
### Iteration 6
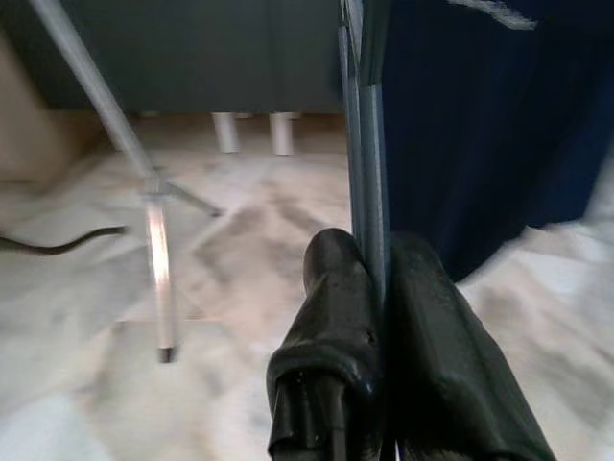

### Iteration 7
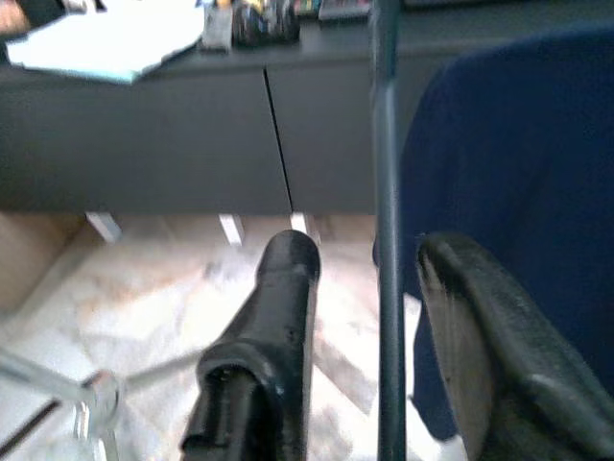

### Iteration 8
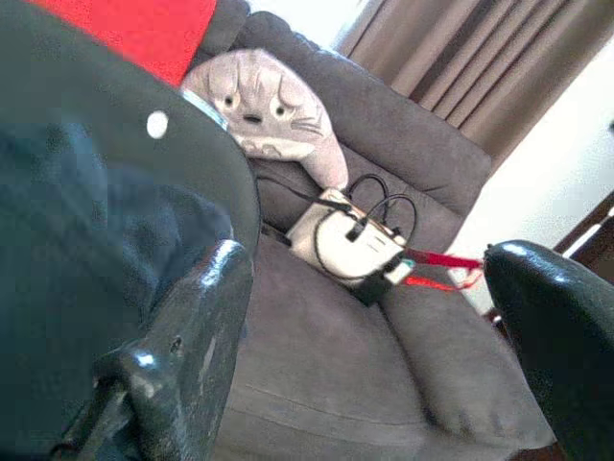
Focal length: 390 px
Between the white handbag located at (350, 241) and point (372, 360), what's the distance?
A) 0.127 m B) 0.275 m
B)
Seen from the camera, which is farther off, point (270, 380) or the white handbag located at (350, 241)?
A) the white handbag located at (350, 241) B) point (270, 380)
A)
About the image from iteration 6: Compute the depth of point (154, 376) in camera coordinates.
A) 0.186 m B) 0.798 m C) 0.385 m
B)
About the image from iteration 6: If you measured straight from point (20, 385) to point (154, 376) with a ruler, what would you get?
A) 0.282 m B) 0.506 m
A)
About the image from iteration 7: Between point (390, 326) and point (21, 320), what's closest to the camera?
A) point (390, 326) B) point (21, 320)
A)
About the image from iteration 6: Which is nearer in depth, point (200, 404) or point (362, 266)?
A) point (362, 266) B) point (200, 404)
A)
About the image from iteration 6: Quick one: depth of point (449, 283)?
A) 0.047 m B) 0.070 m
B)
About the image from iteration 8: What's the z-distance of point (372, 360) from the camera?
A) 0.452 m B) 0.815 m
B)
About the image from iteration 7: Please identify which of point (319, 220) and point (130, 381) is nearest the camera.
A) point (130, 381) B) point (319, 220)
A)
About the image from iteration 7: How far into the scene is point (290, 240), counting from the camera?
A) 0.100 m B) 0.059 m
A)
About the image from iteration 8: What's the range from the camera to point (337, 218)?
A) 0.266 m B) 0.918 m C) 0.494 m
B)
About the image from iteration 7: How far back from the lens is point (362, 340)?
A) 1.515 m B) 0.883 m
B)
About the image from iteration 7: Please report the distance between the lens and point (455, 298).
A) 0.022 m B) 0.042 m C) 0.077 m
C)
